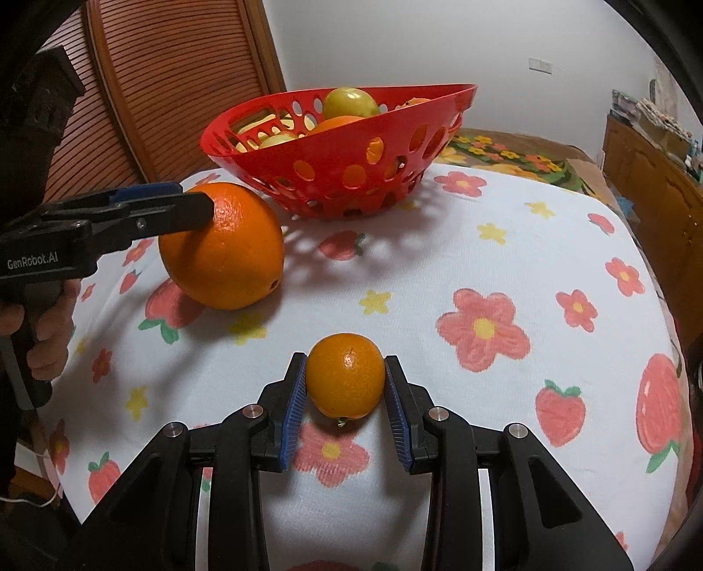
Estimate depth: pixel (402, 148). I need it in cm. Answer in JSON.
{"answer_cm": 13.9}

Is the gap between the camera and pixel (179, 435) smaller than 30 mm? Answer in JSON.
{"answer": false}

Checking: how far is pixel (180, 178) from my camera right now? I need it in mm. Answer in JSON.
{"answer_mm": 760}

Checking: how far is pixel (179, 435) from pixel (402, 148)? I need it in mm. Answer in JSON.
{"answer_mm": 170}

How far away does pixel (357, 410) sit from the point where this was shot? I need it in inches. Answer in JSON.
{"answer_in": 4.0}

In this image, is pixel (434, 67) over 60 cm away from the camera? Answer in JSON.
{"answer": true}

